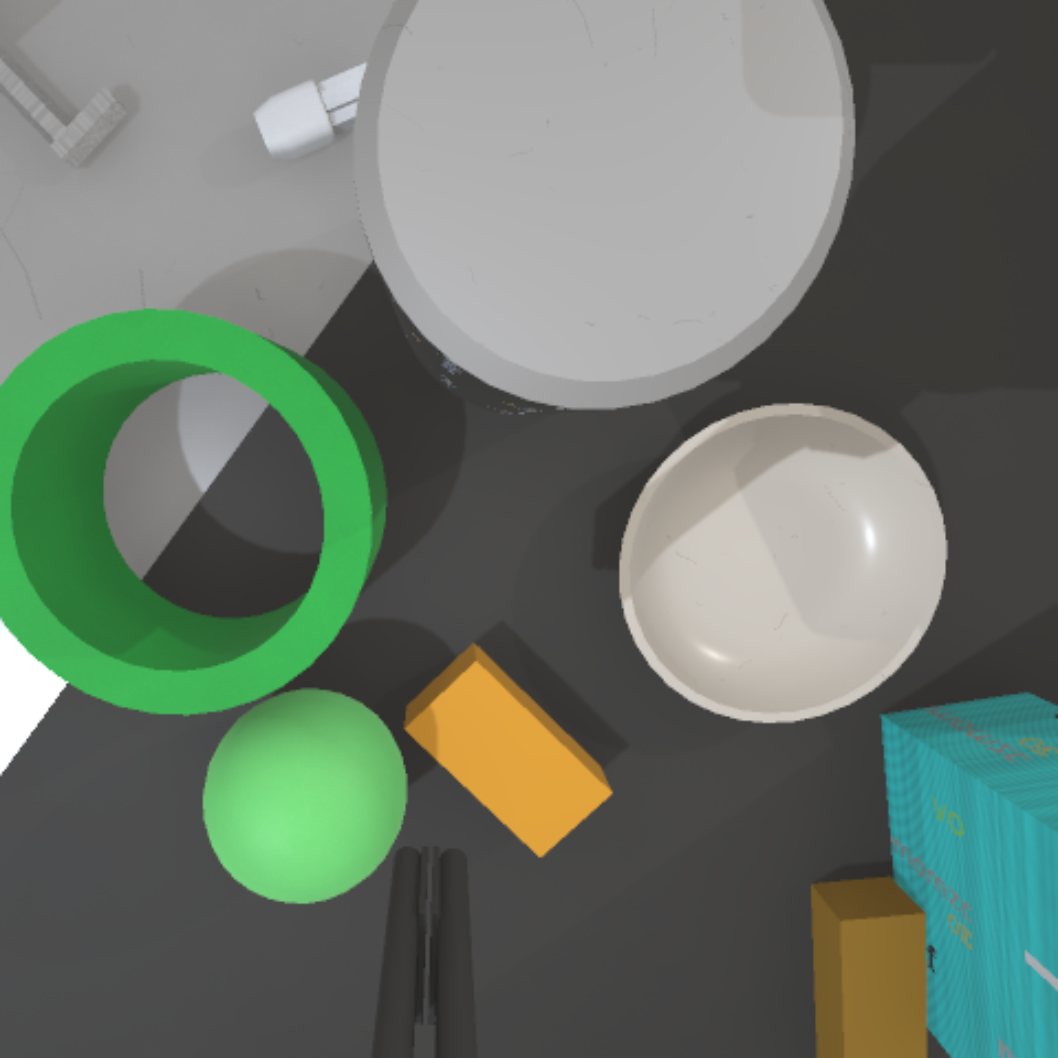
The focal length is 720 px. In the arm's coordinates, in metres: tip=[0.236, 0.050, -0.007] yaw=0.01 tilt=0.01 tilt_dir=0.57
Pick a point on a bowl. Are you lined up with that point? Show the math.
Bowl: at (783, 563)
Going straight down, the gripper lands at: (433, 701)
Error right in the image ≈ 0.105 m
Error up in the image ≈ 0.042 m
Image right, in the arm's axes = (cos(yaw), sin(yaw)) = (cos(0.01), sin(0.01)) = (1.000, 0.010)
Image up, in the arm's axes = (-sin(yaw), cos(yaw)) = (-0.010, 1.000)
Move = error right × image right + error up × image up = 0.105 × (1.000, 0.010) + 0.042 × (-0.010, 1.000) = (0.105, 0.043) m
Target = tip + move = (0.236, 0.050) + (0.105, 0.043) = (0.341, 0.093) m
Distance to move = √(0.105² + 0.043²) = 0.113 m
Lined up (within 0.02 m)? 0.113 ≥ 0.02, so no
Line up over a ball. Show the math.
Ball: at (305, 796)
Going straight down, the gripper lands at: (433, 701)
Error right in the image ≈ -0.031 m
Error up in the image ≈ -0.012 m
Image right, in the arm's axes = (cos(yaw), sin(yaw)) = (cos(0.01), sin(0.01)) = (1.000, 0.010)
Image up, in the arm's axes = (-sin(yaw), cos(yaw)) = (-0.010, 1.000)
Move = error right × image right + error up × image up = -0.031 × (1.000, 0.010) + (-0.012) × (-0.010, 1.000) = (-0.031, -0.012) m
Target = tip + move = (0.236, 0.050) + (-0.031, -0.012) = (0.205, 0.038) m
Distance to move = √((-0.031)² + (-0.012)²) = 0.033 m
Lined up already (within 0.02 m)? 0.033 ≥ 0.02, so no
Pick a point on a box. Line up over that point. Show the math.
Box: at (1021, 876)
Going straight down, the gripper lands at: (433, 701)
Error right in the image ≈ 0.146 m
Error up in the image ≈ -0.025 m
Image right, in the arm's axes = (cos(yaw), sin(yaw)) = (cos(0.01), sin(0.01)) = (1.000, 0.010)
Image up, in the arm's axes = (-sin(yaw), cos(yaw)) = (-0.010, 1.000)
Move = error right × image right + error up × image up = 0.146 × (1.000, 0.010) + (-0.025) × (-0.010, 1.000) = (0.146, -0.024) m
Target = tip + move = (0.236, 0.050) + (0.146, -0.024) = (0.382, 0.026) m
Distance to move = √(0.146² + (-0.024)²) = 0.148 m
Lined up already (within 0.02 m)? 0.148 ≥ 0.02, so no
